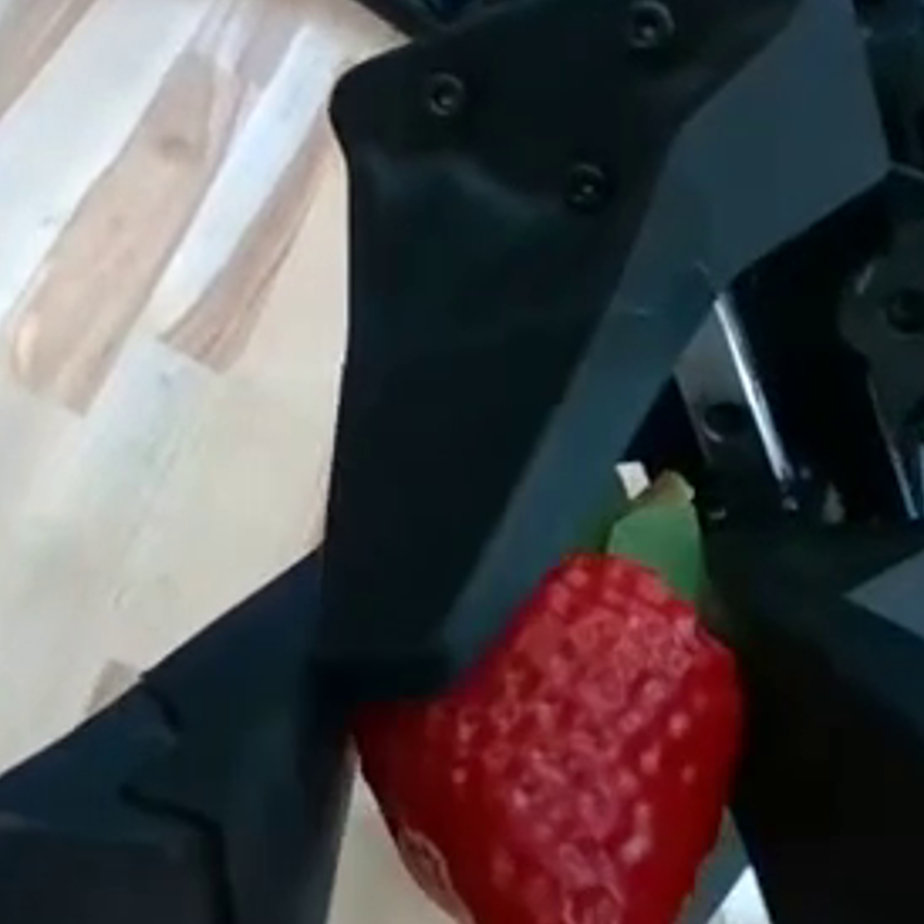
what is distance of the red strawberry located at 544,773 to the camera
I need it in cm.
Approximately 7.8 centimeters.

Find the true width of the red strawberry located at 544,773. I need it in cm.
My estimate is 2.9 centimeters.

